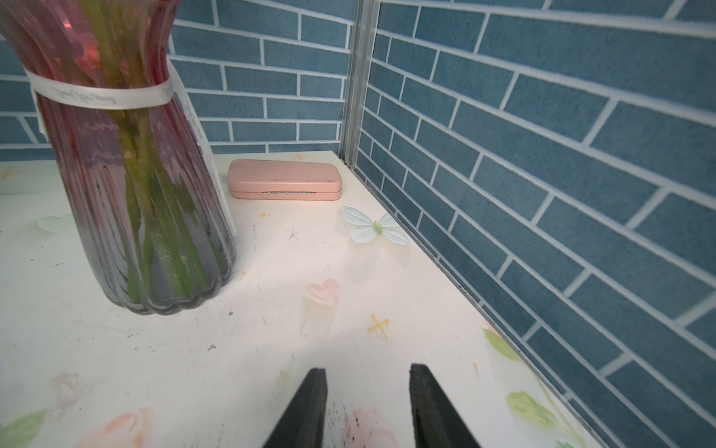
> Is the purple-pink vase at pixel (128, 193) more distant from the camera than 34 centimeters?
no
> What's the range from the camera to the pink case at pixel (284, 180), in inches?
Somewhere near 15.1 inches.
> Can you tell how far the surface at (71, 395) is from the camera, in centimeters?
The depth is 17.4 centimeters.
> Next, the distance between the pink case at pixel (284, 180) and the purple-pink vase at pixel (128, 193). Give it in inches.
Around 9.0 inches.
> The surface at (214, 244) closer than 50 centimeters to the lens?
yes
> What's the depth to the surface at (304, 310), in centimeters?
Around 25.6 centimeters.
